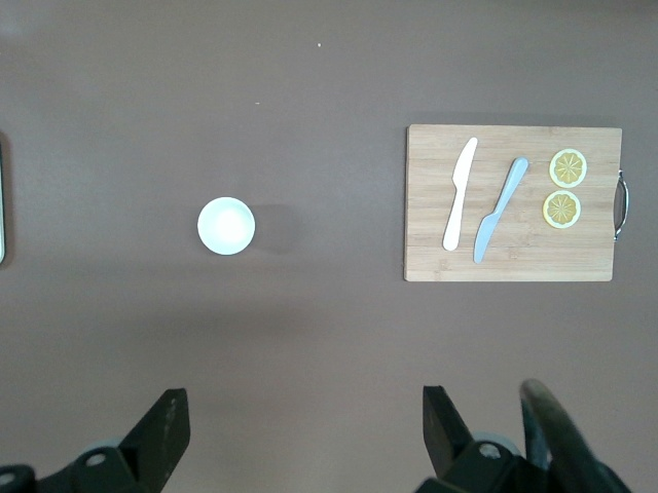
Say which is more distant from the camera: the spot at 27,55 or the spot at 570,456. Reply in plain English.
Given the spot at 27,55 and the spot at 570,456, the farther one from the lens is the spot at 27,55.
What's the range from the camera to the spot at 161,116? Reply in plain English.
The z-distance from the camera to the spot at 161,116 is 59.5 cm.
How far is the spot at 27,55 away from the spot at 570,456? Reply in plain English.
The real-world distance between the spot at 27,55 and the spot at 570,456 is approximately 77.7 cm.
Camera-to-spot at 581,297 range? Reply in plain English.
From the viewpoint of this photo, the spot at 581,297 is 63.6 cm away.
